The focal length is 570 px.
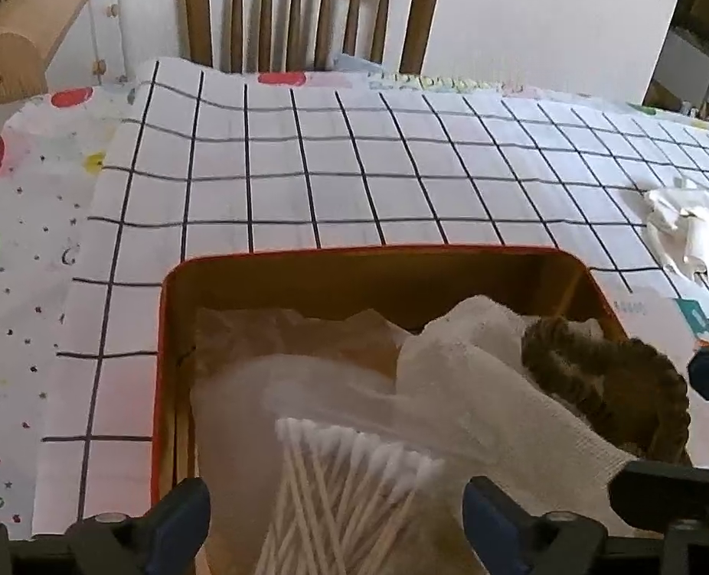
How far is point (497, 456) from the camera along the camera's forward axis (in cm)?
16.4

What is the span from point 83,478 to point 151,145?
0.23m

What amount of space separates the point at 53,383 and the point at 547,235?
29.9cm

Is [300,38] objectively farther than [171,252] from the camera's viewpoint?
Yes

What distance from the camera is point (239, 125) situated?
1.335 feet

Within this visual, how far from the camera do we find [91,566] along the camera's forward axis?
2.93 inches

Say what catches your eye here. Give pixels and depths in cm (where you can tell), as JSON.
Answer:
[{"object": "orange box", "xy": [179, 391]}, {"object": "crumpled white cloth", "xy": [695, 225], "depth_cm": 35.8}, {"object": "brown scrunchie", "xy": [612, 378], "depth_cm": 17.4}, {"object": "white gauze cloth", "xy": [497, 391], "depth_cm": 17.4}]

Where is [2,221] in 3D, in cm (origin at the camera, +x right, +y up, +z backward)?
(-22.2, 4.8, -31.5)

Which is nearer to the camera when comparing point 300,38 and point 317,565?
point 317,565

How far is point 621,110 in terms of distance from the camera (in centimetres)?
53.5

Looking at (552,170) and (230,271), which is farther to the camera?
(552,170)

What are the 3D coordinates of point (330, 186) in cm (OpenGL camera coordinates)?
(-1.5, 6.5, -36.5)

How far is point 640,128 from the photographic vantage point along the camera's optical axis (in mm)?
509

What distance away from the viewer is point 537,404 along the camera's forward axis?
6.58 inches

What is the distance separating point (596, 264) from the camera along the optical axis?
34.3cm

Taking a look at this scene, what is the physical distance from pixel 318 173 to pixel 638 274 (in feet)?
0.72

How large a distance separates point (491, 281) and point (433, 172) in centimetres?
15.9

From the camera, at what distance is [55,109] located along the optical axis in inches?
16.50
